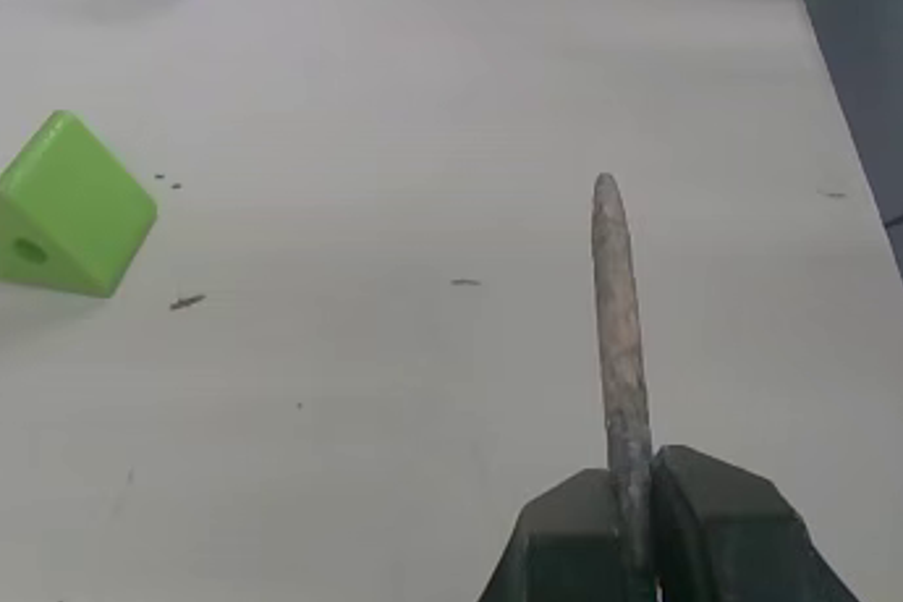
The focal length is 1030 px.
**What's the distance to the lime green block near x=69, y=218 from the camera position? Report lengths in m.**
approx. 0.222 m

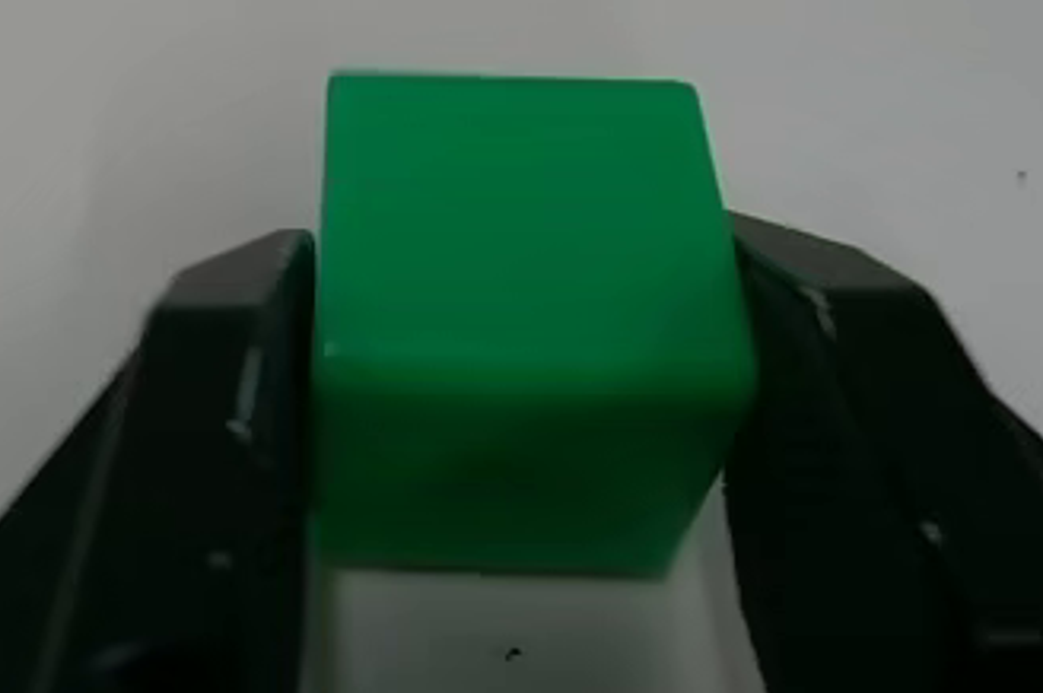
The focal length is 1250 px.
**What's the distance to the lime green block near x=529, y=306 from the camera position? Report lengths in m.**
approx. 0.079 m

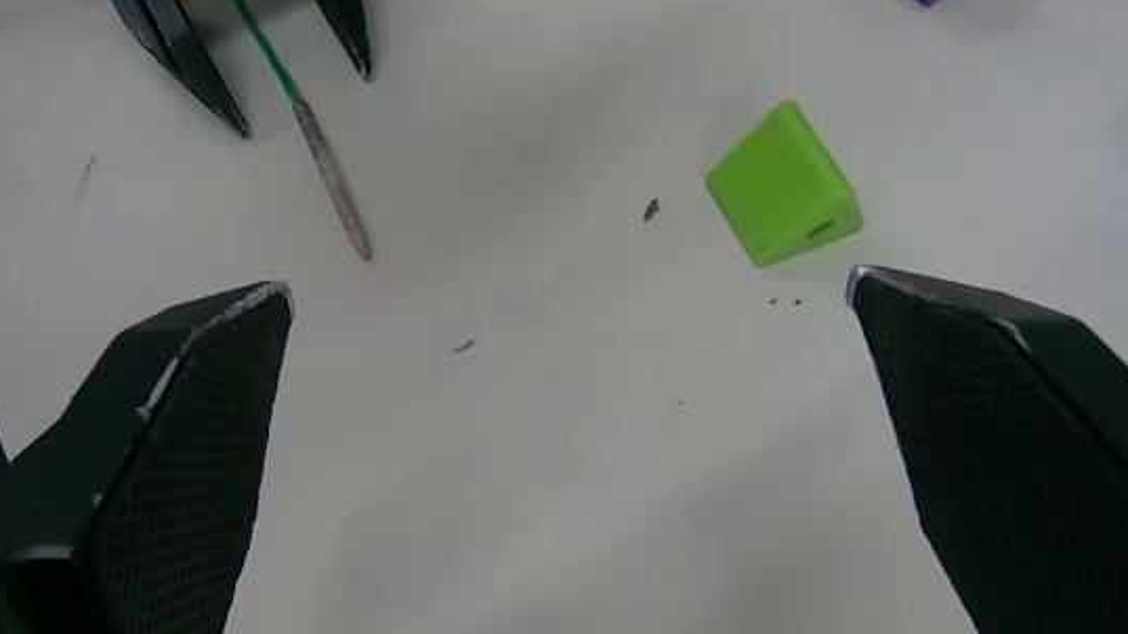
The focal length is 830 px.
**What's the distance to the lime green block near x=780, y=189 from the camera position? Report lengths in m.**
approx. 0.204 m

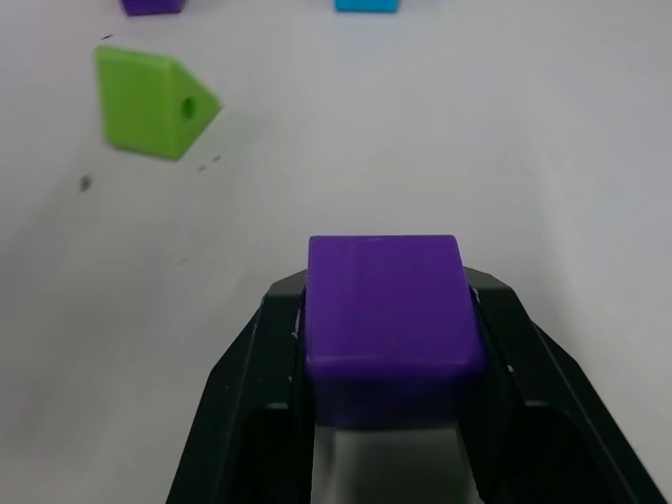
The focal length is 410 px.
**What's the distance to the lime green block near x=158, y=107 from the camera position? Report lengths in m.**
approx. 0.135 m

